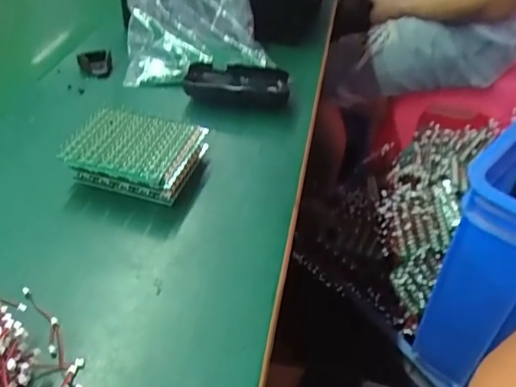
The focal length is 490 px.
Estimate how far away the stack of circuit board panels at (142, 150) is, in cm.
41.2
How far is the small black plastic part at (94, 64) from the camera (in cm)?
55.1
